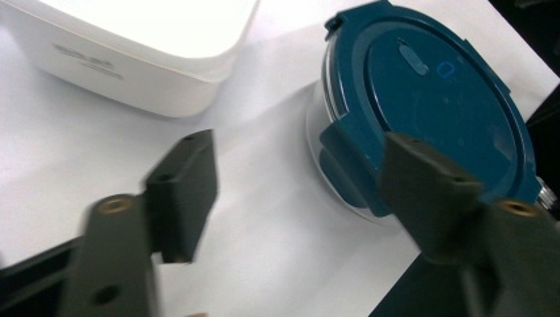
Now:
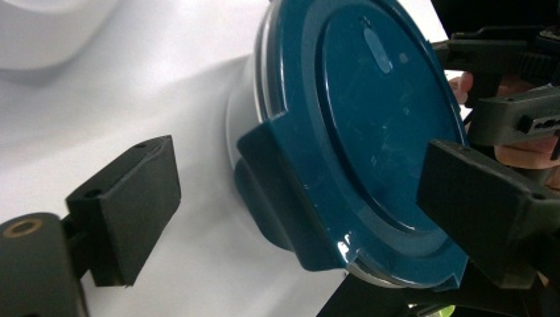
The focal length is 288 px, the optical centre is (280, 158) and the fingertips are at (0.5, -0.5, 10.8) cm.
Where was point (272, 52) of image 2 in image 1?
[333, 76]
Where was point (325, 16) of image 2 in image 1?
[367, 45]
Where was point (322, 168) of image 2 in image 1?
[378, 145]
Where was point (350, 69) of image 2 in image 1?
[391, 78]
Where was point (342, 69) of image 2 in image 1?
[385, 79]
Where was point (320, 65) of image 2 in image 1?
[367, 79]
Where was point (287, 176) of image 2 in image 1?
[356, 153]
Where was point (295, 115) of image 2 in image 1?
[354, 114]
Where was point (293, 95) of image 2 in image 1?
[351, 102]
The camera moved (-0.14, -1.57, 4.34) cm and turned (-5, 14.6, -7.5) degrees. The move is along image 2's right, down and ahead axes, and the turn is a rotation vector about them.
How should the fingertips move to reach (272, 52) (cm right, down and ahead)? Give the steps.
Same point in image 1: (333, 76)
Lens distortion: small
With the camera's turn undone = (333, 76) rotated by (5, -14.6, 7.5) degrees = (272, 53)
Parallax in y = 53 − 52 = 1 px, too small to triangulate
Estimated depth ≈ 8.4 cm
Right of the camera = (x − centre x) × depth / focal length = (272 − 280) × 8.4 / 288 = -0.2 cm
Down from the camera = (y − centre y) × depth / focal length = (52 − 158) × 8.4 / 288 = -3.1 cm
Offset = (right, down, depth) − fingertips = (-0.2, -3.1, 8.4) − (0.5, -0.5, 10.8) = (-0.7, -2.6, -2.4) cm
Between the fingers? no
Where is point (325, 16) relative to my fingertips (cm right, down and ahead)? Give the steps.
Same point in image 1: (367, 45)
Lens distortion: small, but the point shifts too little to triangulate reliably
Estimated depth ≈ 10.4 cm
Right of the camera = (x − centre x) × depth / focal length = (325 − 280) × 10.4 / 288 = 1.6 cm
Down from the camera = (y − centre y) × depth / focal length = (16 − 158) × 10.4 / 288 = -5.1 cm
Offset = (right, down, depth) − fingertips = (1.6, -5.1, 10.4) − (0.5, -0.5, 10.8) = (1.1, -4.6, -0.4) cm
Between the fingers? no
